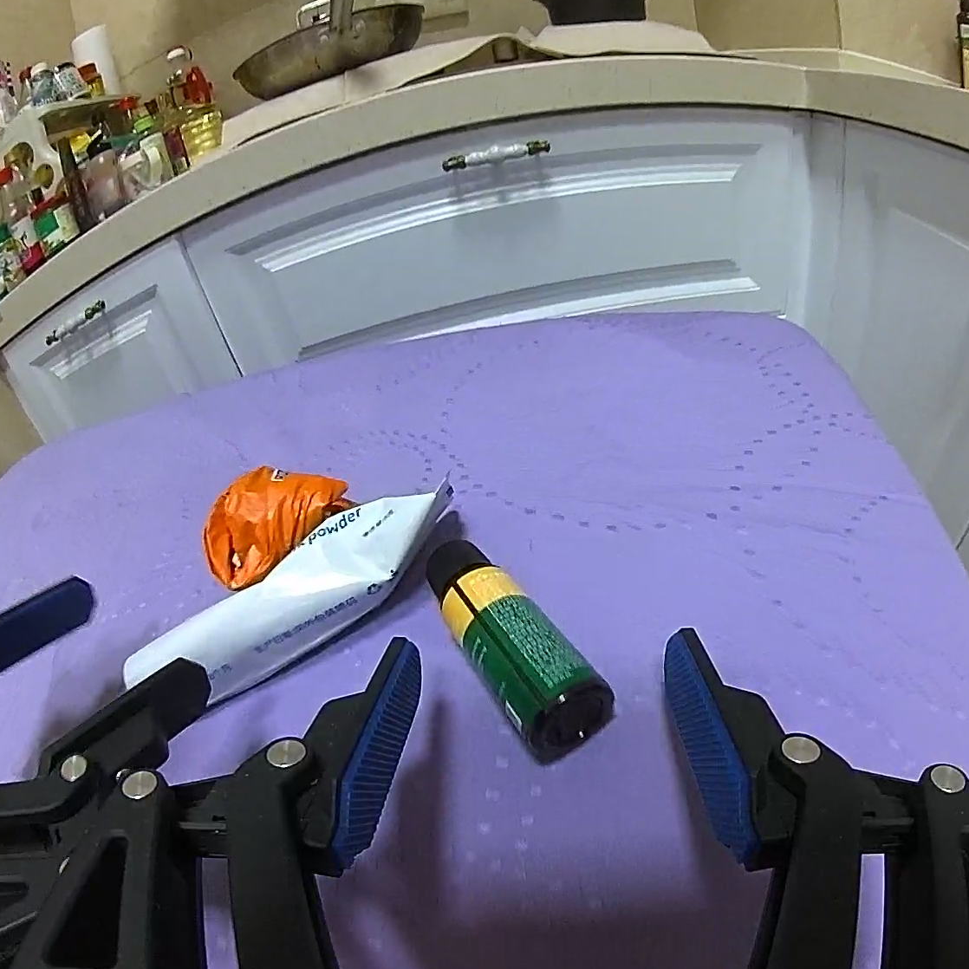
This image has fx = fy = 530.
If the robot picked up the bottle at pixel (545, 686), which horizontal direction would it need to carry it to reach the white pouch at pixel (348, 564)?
Left
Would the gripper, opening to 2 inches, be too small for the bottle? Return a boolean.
False
